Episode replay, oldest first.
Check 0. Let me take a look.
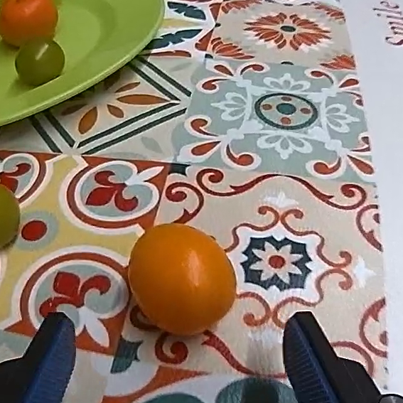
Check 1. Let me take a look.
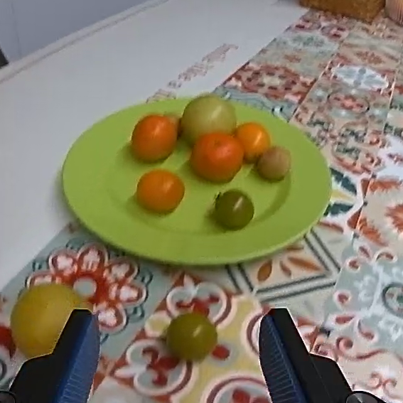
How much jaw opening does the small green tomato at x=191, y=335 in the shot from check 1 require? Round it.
about 0.03 m

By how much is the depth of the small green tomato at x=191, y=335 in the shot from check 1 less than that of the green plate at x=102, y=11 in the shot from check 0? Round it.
0.06 m

